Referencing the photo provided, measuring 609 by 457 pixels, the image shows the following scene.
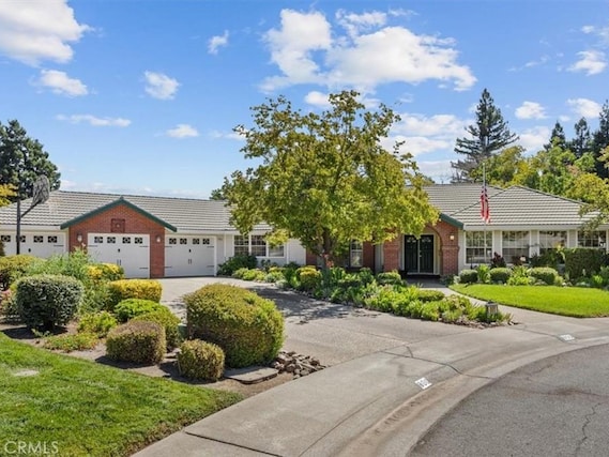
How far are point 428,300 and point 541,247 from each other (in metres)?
12.5

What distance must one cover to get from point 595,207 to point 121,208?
21979 mm

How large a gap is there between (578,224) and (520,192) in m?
4.93

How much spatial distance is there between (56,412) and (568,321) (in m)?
12.9

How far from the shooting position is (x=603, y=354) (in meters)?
10.7

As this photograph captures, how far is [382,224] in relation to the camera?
1801 cm

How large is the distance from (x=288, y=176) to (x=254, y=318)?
9213mm

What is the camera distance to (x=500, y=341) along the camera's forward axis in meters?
11.6

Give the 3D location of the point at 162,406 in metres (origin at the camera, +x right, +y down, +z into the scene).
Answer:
(-1.70, 2.12, 6.31)

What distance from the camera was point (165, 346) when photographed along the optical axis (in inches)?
339

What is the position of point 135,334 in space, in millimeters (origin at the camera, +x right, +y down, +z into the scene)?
(-2602, 1630, 8124)

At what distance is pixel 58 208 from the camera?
26723 millimetres

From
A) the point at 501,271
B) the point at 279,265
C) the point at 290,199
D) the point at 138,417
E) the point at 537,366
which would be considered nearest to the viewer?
the point at 138,417

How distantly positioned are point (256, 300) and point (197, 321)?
1.13m

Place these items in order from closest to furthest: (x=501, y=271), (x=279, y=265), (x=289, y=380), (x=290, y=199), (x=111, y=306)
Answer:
(x=289, y=380) < (x=111, y=306) < (x=290, y=199) < (x=501, y=271) < (x=279, y=265)

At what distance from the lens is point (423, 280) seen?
983 inches

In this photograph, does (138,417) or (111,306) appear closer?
(138,417)

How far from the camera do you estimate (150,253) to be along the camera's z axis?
2765 centimetres

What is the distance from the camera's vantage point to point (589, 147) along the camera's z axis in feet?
183

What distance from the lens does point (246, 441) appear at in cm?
571

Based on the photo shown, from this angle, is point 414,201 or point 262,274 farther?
point 262,274

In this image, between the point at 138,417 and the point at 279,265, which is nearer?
the point at 138,417

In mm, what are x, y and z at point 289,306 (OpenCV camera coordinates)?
(-459, 2376, 16181)
